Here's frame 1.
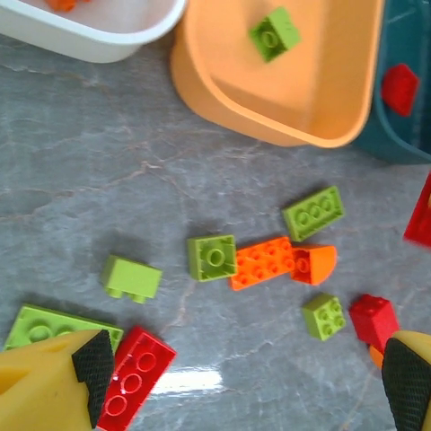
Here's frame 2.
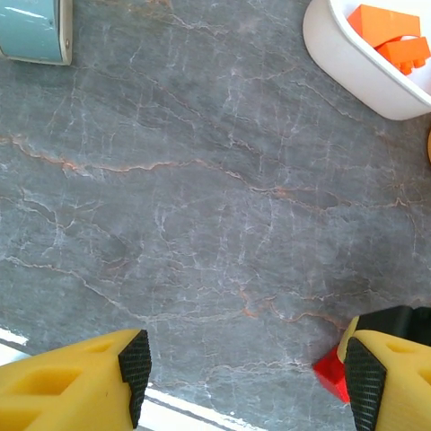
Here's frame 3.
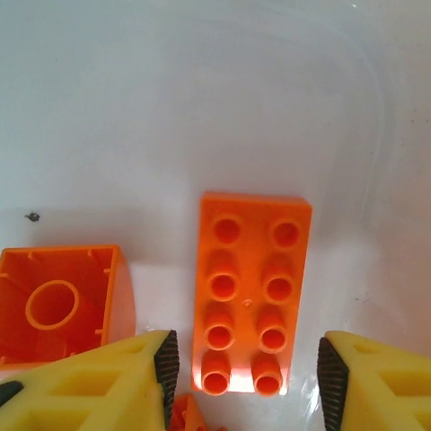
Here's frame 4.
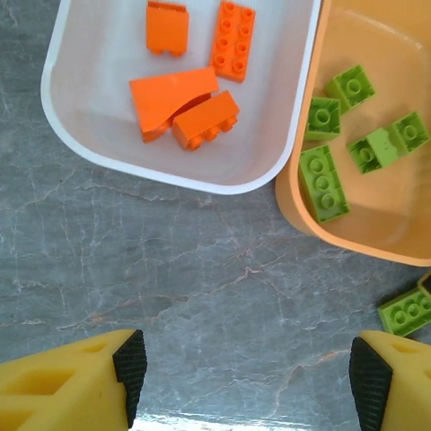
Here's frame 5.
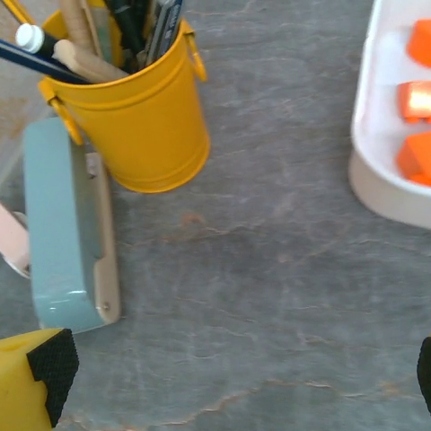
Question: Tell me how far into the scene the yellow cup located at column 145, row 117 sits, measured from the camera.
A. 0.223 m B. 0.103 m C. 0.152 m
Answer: A

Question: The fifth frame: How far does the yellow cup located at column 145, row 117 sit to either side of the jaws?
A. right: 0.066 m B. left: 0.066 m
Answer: B

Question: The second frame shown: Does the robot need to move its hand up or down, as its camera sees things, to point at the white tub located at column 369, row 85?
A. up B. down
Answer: A

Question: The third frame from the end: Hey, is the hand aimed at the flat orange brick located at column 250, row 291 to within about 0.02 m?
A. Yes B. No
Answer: A

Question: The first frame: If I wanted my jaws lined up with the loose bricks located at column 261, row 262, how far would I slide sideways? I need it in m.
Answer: right: 0.012 m

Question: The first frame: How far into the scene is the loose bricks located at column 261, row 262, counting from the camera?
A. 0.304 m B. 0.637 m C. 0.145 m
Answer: A

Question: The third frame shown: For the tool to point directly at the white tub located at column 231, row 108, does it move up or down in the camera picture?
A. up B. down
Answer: A

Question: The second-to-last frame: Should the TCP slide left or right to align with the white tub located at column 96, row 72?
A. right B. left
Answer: B

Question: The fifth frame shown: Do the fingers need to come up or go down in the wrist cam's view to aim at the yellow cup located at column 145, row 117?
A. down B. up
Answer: B

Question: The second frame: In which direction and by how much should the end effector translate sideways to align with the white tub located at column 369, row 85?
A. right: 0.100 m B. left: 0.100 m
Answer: A

